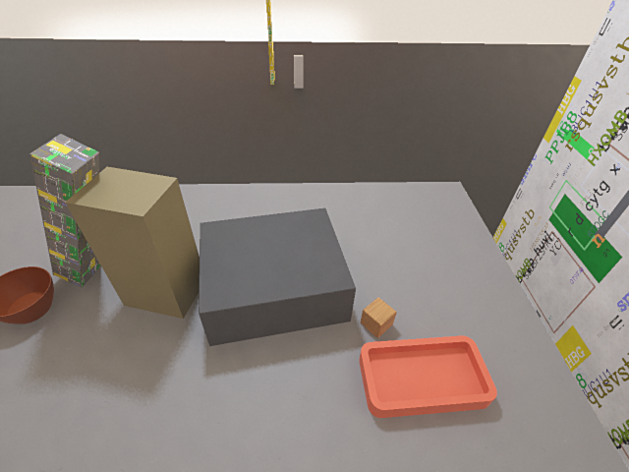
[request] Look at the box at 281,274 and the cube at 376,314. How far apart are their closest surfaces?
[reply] 1.3cm.
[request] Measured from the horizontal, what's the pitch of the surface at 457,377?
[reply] 0°.
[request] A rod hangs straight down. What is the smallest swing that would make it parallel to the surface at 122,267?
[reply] 0°.
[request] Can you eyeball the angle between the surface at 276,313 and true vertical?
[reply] 0°.
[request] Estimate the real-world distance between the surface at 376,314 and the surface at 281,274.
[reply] 13.3cm.
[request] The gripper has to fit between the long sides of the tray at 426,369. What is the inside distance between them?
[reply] 6.4cm.
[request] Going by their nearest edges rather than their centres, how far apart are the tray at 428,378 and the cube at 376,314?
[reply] 1.7cm.
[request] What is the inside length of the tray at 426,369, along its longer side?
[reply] 12.8cm.
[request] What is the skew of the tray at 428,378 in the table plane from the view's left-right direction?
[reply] 5°.
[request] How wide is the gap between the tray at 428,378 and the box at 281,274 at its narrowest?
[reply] 4.7cm.
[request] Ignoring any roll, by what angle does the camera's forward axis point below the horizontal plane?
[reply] 44°.
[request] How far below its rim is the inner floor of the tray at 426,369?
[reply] 1.4cm.
